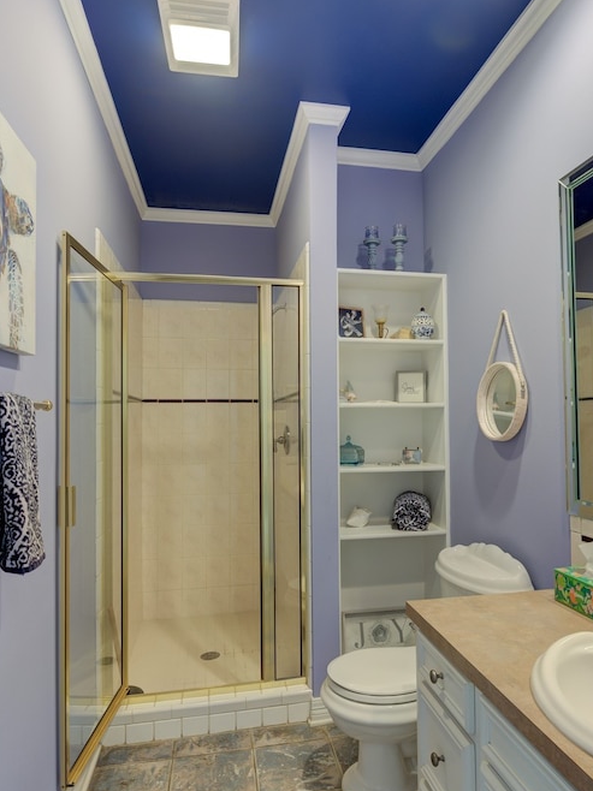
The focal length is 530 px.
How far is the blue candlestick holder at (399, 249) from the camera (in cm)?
270.7
